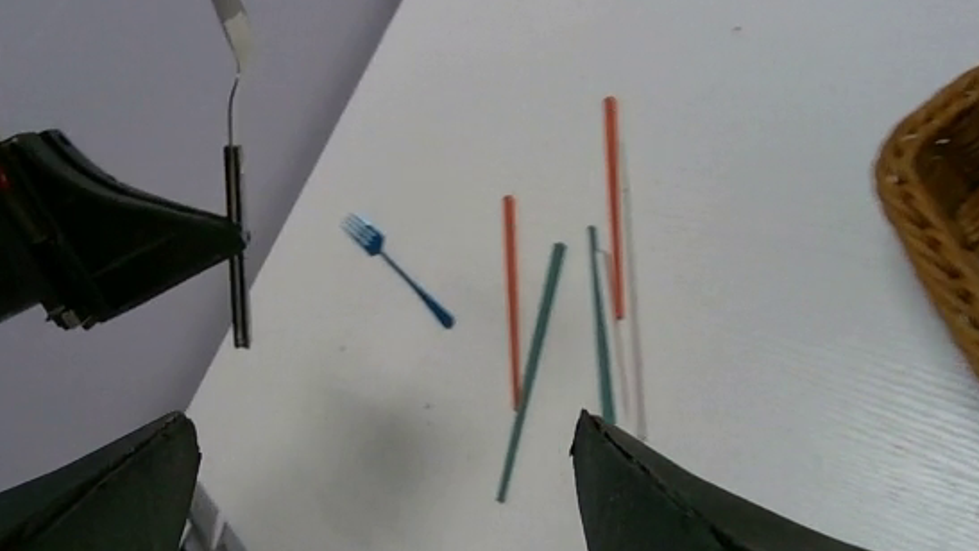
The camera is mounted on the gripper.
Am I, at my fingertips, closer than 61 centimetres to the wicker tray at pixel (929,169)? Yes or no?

yes

